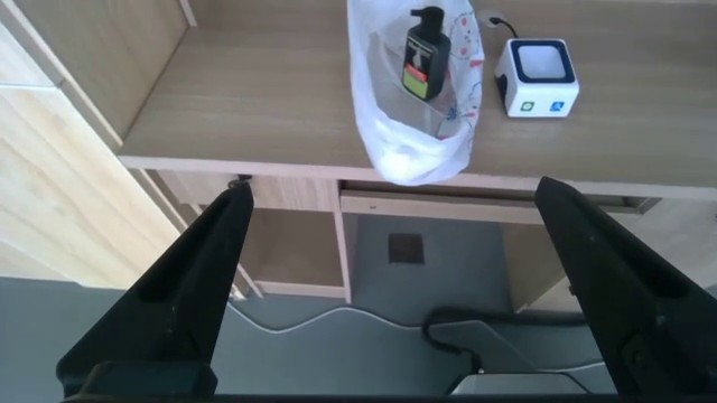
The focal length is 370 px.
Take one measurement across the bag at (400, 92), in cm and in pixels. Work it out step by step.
Real size ≈ 17.0 cm
Edge pixels: (352, 92), (481, 92)
Apparent size = 481 − 352 = 129 px
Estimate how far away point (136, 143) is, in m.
0.53
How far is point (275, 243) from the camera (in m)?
1.06
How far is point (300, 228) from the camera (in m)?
1.09
